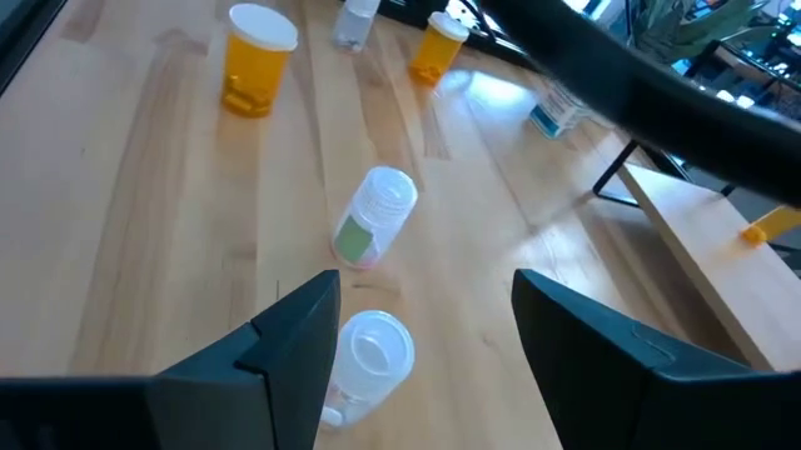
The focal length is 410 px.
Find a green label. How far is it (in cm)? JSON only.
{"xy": [354, 238], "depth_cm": 24.5}
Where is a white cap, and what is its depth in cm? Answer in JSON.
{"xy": [263, 26], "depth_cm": 27.7}
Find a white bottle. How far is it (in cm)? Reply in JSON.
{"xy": [357, 30], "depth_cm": 44.3}
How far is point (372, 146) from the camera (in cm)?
35.5
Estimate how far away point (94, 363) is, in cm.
17.2
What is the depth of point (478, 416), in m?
0.23
